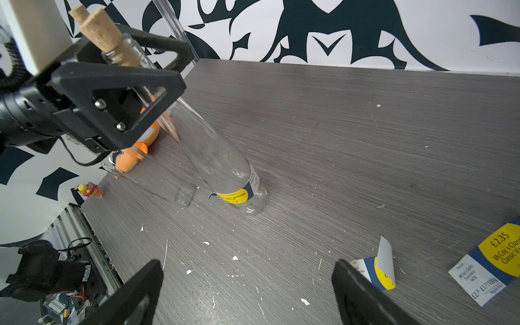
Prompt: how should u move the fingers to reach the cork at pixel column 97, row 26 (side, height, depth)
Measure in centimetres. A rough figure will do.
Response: left by 10 / up by 11 / forward by 8

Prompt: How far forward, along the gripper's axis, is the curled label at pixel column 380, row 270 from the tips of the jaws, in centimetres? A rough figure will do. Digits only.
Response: 10

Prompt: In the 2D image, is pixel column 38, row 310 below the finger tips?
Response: yes

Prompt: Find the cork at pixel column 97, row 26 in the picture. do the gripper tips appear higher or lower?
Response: lower

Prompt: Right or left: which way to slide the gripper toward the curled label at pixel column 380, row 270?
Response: right

